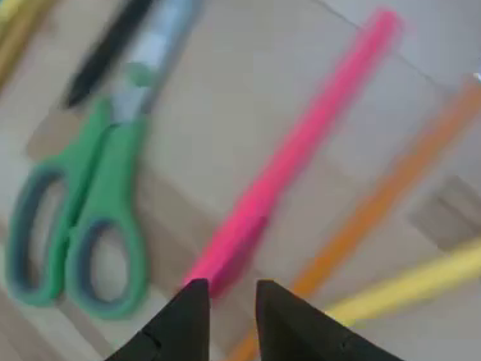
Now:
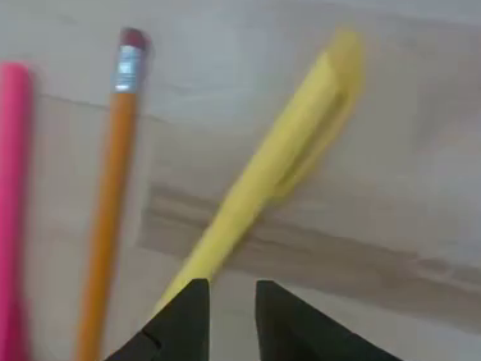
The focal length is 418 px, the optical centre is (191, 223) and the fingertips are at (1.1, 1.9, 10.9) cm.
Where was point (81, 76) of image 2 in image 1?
[444, 51]
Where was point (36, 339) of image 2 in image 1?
[261, 254]
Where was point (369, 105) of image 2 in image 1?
out of view
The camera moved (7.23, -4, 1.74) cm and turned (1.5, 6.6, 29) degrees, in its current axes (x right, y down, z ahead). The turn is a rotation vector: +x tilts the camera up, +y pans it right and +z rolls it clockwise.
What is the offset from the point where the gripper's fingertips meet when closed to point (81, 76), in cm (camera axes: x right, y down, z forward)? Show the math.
Same point in image 1: (444, 51)
Lens distortion: small
Without the rotation = (444, 51) rotated by (-1.5, -6.6, -29) degrees = (278, -12)
Shift in x = 278 - 81 = 197 px
Pixels from centre = 278 - 191 = 87 px
Depth = (focal length · move right - pixels from centre · move ahead) / shift = (418 · 7.23 - 87 · 1.74) / 197 = (3022.14 - 151.38) / 197 = 2870.76 / 197 = 14.6 cm
Right of the camera = (x - centre x) · depth / focal length = (81 - 191) · 14.6 / 418 = -3.8 cm
Down from the camera = (y - centre y) · depth / focal length = (76 - 223) · 14.6 / 418 = -5.1 cm
Offset = (right, down, depth) - fingertips = (-3.8, -5.1, 14.6) - (1.1, 1.9, 10.9) = (-4.9, -7.0, 3.7) cm
Is that point where the fingertips would close? no
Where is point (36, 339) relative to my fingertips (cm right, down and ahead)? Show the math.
Same point in image 1: (261, 254)
Lens distortion: small
Without the rotation = (261, 254) rotated by (-1.5, -6.6, -29) degrees = (223, 239)
Shift in x = 223 - 36 = 187 px
Pixels from centre = 223 - 191 = 32 px
Depth = (focal length · move right - pixels from centre · move ahead) / shift = (418 · 7.23 - 32 · 1.74) / 187 = (3022.14 - 55.68) / 187 = 2966.46 / 187 = 15.9 cm
Right of the camera = (x - centre x) · depth / focal length = (36 - 191) · 15.9 / 418 = -5.9 cm
Down from the camera = (y - centre y) · depth / focal length = (339 - 223) · 15.9 / 418 = 4.4 cm
Offset = (right, down, depth) - fingertips = (-5.9, 4.4, 15.9) - (1.1, 1.9, 10.9) = (-7.0, 2.5, 5.0) cm
Is that point where the fingertips would close? no
